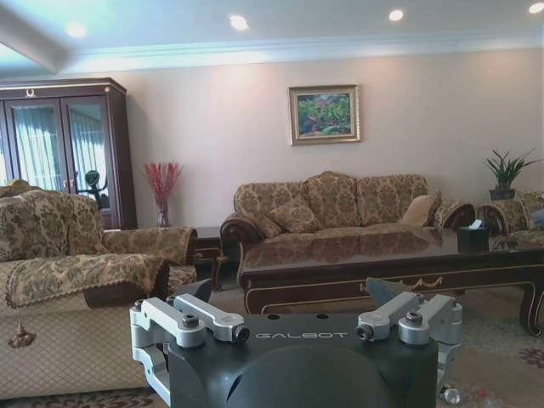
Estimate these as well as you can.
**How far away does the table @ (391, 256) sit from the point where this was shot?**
1.84 m or so.

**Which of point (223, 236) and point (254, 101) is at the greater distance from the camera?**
Point (254, 101), I'd say.

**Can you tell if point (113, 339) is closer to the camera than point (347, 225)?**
yep

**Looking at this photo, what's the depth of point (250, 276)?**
The camera is 1.73 m from point (250, 276).

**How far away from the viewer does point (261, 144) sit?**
Around 3.78 m.

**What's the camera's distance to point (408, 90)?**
Close to 3.81 m.

